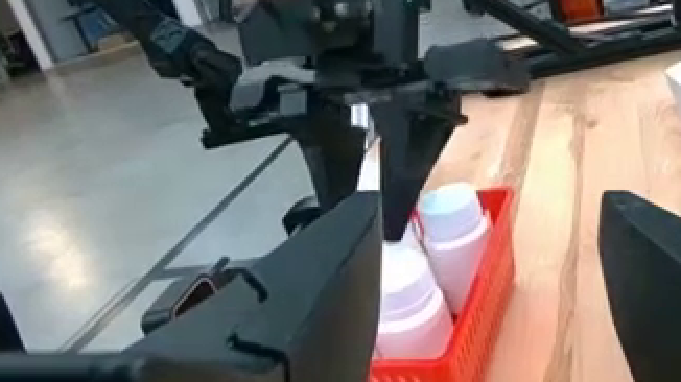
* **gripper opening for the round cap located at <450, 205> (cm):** 3
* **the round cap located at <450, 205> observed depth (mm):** 371
